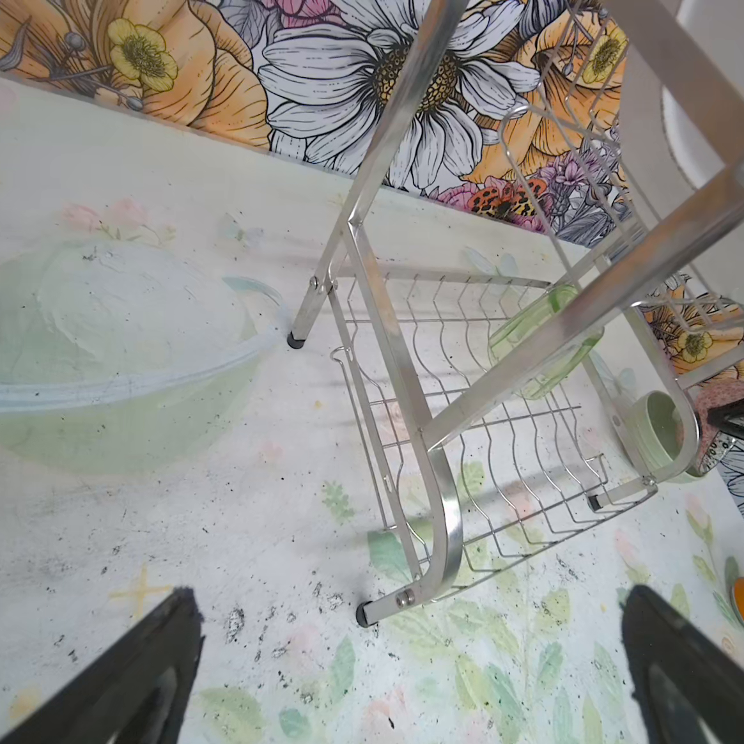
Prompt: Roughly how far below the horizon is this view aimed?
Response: 50°.

